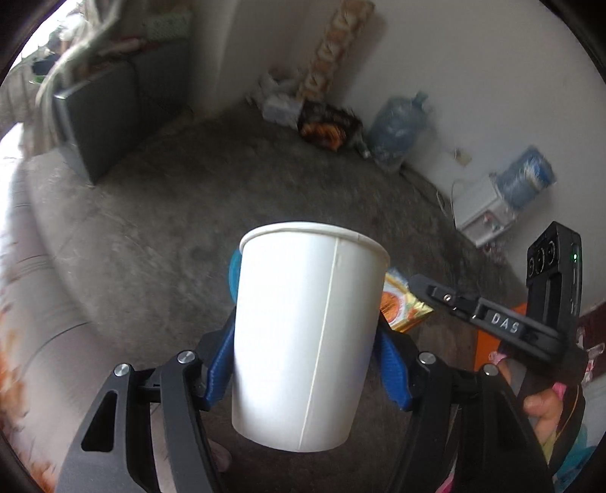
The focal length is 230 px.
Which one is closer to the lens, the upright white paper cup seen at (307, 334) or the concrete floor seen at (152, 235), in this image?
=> the upright white paper cup
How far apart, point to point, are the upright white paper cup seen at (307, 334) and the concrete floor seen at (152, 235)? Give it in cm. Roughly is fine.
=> 67 centimeters
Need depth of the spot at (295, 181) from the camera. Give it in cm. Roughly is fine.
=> 85 centimeters
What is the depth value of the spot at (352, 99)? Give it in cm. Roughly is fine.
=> 106 centimeters
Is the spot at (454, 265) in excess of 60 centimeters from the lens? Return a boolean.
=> true
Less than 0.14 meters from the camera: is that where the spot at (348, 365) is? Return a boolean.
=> true
